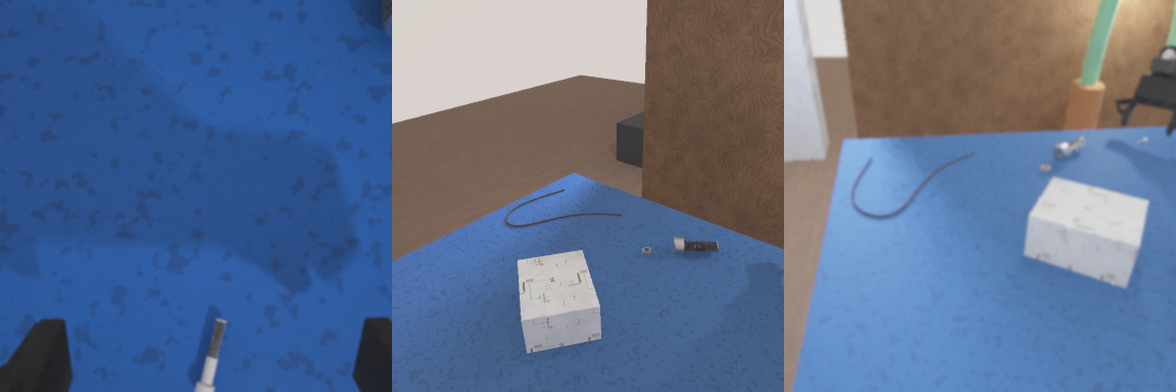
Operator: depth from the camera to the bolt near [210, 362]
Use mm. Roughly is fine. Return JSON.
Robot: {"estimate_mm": 131}
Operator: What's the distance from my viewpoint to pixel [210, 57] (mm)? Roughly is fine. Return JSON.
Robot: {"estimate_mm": 168}
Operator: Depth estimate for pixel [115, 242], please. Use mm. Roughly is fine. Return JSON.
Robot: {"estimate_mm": 147}
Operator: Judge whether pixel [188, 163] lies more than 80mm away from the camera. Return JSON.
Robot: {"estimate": true}
